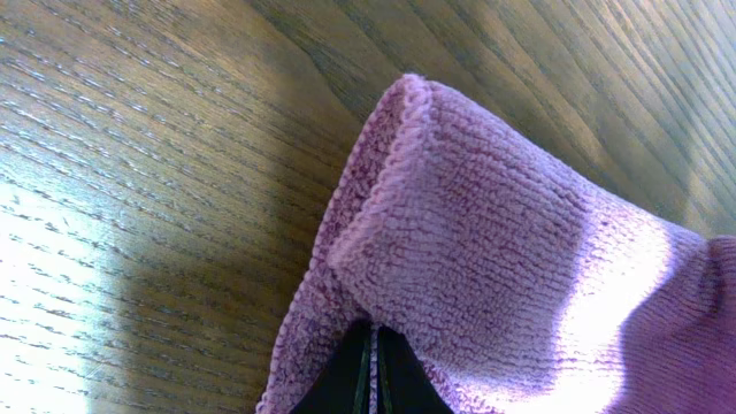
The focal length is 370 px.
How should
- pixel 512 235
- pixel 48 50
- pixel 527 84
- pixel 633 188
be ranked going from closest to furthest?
pixel 48 50, pixel 512 235, pixel 527 84, pixel 633 188

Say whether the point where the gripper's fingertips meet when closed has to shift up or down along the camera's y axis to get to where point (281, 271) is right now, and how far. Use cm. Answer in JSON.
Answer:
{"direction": "up", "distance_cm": 1.8}

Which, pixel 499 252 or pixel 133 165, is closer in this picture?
pixel 133 165

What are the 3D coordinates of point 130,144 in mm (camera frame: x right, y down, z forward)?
(-50, -13, 77)

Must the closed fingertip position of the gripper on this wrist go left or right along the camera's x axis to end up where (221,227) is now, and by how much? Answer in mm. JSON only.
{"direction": "left", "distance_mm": 34}

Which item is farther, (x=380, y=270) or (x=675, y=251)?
(x=675, y=251)

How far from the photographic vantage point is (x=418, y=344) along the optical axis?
0.319 ft

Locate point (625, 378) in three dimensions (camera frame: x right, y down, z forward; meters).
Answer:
(0.096, 0.065, 0.139)

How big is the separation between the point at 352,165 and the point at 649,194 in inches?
5.51

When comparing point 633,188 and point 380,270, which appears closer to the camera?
point 380,270

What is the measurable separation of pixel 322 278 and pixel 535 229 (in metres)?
0.059

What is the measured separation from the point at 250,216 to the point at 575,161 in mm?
115

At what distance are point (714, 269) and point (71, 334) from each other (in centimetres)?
20.5

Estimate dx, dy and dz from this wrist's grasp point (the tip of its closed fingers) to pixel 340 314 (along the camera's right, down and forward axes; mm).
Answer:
(-6, -9, -8)

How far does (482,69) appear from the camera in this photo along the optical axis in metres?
0.113

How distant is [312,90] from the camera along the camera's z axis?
0.092 meters

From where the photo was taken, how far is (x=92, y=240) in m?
0.076

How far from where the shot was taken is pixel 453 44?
4.24 inches

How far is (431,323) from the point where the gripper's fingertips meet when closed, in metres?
0.017

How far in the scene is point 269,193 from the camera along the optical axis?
9.0 centimetres

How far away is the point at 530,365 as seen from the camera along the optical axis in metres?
0.115

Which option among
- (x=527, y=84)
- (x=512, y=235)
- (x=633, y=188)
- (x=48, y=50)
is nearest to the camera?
(x=48, y=50)

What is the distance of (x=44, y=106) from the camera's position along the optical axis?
0.071 metres

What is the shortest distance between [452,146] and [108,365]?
9.0 centimetres

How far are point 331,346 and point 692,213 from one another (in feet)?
0.605

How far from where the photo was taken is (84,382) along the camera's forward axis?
79 millimetres

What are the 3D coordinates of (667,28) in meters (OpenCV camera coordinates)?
(0.120, -0.073, 0.150)
